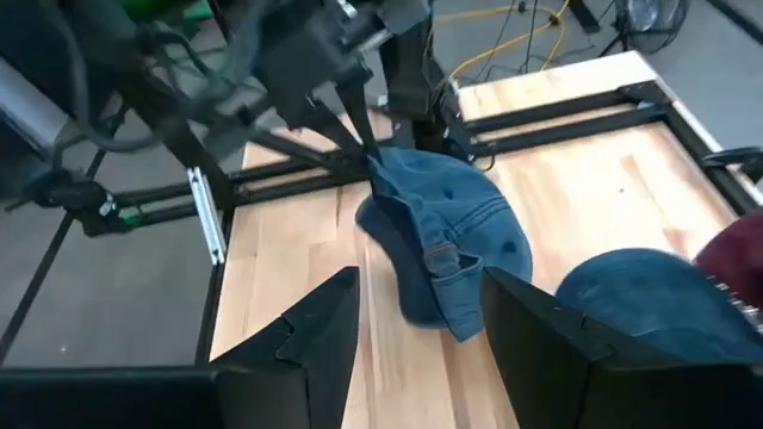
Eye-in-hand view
- how far from the hat seen at (435, 215) are the gripper tips right now
- ~198 millimetres
